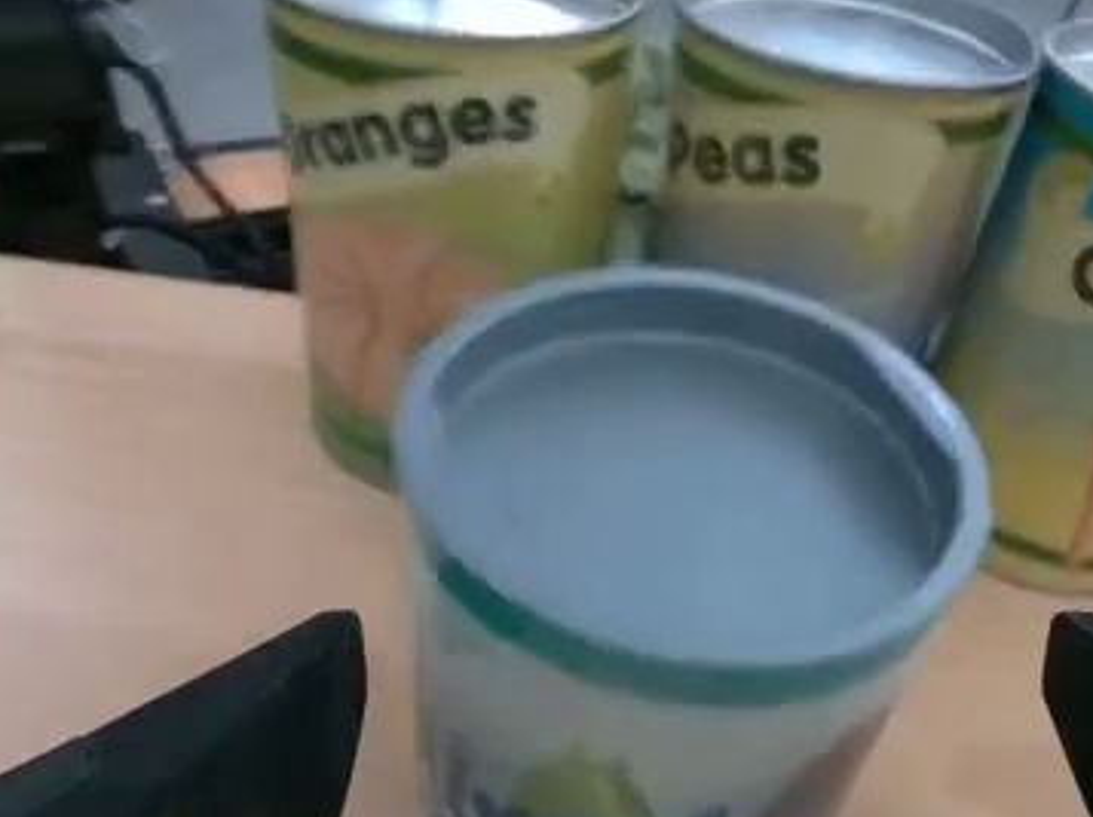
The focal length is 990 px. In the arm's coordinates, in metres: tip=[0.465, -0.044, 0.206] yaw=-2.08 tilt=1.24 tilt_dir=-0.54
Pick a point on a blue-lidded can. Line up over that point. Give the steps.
Blue-lidded can: pixel (690, 631)
Where the gripper would land: (722, 645)
Offset right in the image ≈ -0.006 m
Offset up in the image ≈ -0.011 m
Image right, in the arm's axes = (cos(yaw), sin(yaw)) = (cos(-2.08), sin(-2.08)) = (-0.487, -0.873)
Image up, in the arm's axes = (-sin(yaw), cos(yaw)) = (0.873, -0.487)
Move = offset right * image right + offset up * image up = -0.006 * (-0.487, -0.873) + (-0.011) * (0.873, -0.487) = (-0.007, 0.011) m
Target = tip + move = (0.465, -0.044) + (-0.007, 0.011) = (0.458, -0.033) m
Distance to move = sqrt((-0.007)^2 + 0.011^2) = 0.013 m
Lined up to begin with (within 0.02 m)? 0.013 < 0.02, so yes
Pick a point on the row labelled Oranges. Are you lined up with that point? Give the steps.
Row labelled Oranges: pixel (457, 182)
Where the gripper would land: (722, 645)
Offset right in the image ≈ -0.040 m
Offset up in the image ≈ 0.085 m
Image right, in the arm's axes = (cos(yaw), sin(yaw)) = (cos(-2.08), sin(-2.08)) = (-0.487, -0.873)
Image up, in the arm's axes = (-sin(yaw), cos(yaw)) = (0.873, -0.487)
Move = offset right * image right + offset up * image up = -0.040 * (-0.487, -0.873) + 0.085 * (0.873, -0.487) = (0.094, -0.006) m
Target = tip + move = (0.465, -0.044) + (0.094, -0.006) = (0.559, -0.050) m
Distance to move = sqrt(0.094^2 + (-0.006)^2) = 0.094 m
Lined up (within 0.02 m)? 0.094 >= 0.02, so no
